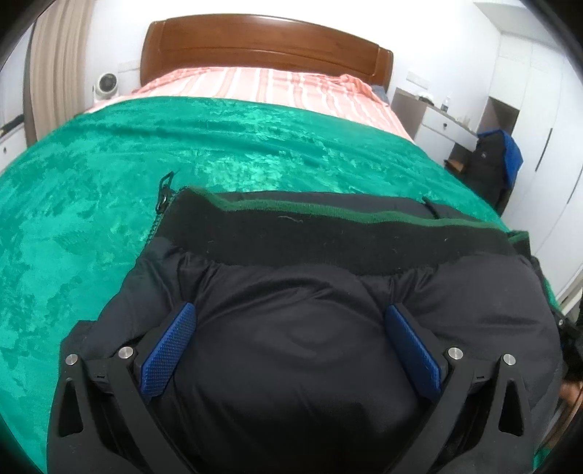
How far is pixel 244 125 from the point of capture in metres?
0.479

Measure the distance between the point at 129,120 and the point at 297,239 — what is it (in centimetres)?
60.2

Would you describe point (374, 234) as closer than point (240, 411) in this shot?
No

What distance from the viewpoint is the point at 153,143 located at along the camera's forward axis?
0.345m

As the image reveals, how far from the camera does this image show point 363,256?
13.1cm

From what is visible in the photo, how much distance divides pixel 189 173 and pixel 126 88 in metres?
1.904

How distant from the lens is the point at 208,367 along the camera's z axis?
8.2 cm

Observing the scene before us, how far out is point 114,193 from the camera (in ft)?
0.746

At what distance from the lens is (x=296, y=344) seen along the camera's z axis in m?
0.097

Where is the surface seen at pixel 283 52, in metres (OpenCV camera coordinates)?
(-0.031, -1.312, 1.149)

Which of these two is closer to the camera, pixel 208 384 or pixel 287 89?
pixel 208 384

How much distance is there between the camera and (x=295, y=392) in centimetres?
7.6

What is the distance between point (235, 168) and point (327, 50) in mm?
1568

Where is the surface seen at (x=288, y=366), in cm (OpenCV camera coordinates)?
(0.0, 5.5, 8.7)

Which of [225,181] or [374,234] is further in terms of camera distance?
[225,181]

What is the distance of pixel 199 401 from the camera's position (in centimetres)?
6.8

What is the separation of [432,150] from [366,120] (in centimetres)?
81.6
